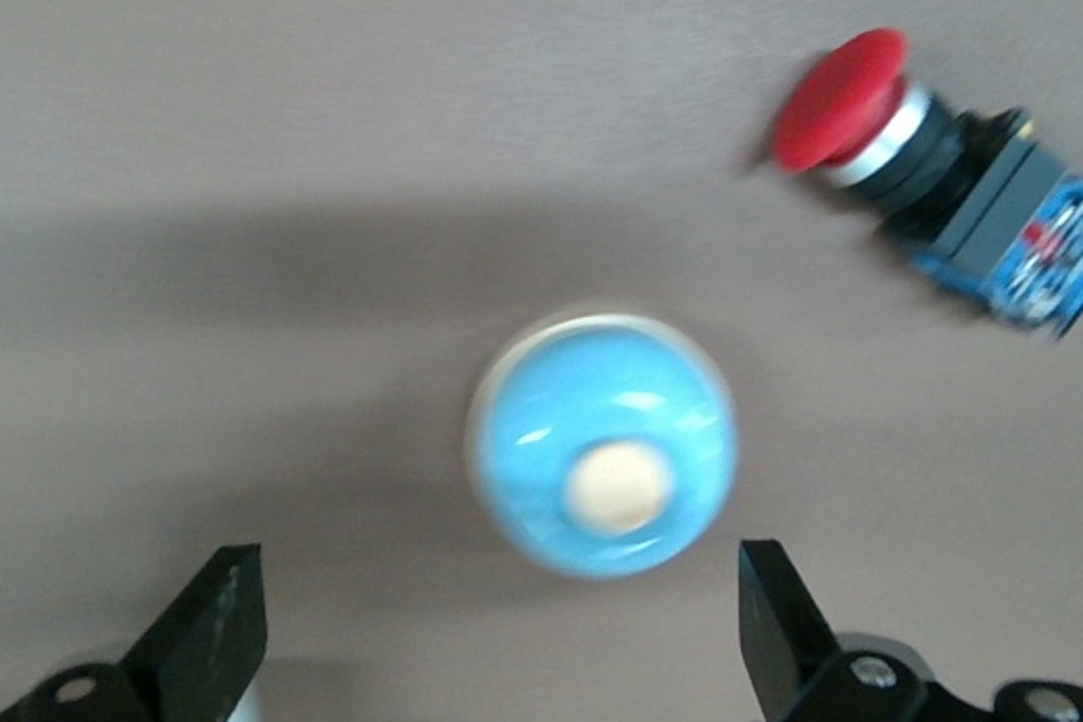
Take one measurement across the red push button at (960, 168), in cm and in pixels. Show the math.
Real span ≈ 3.8 cm
Edges: (901, 253), (1000, 113)
Span in the image = √((1000 - 901)² + (253 - 113)²) = 171 px
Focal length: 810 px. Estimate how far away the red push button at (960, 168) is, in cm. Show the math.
Depth = focal length × real span / span in the image = 810 × 3.8 / 171 = 18.0 cm
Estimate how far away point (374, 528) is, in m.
0.210
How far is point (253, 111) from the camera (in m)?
0.195
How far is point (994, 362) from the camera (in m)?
0.210
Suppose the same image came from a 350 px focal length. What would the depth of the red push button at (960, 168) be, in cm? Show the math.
Depth = focal length × real span / span in the image = 350 × 3.8 / 171 = 7.8 cm
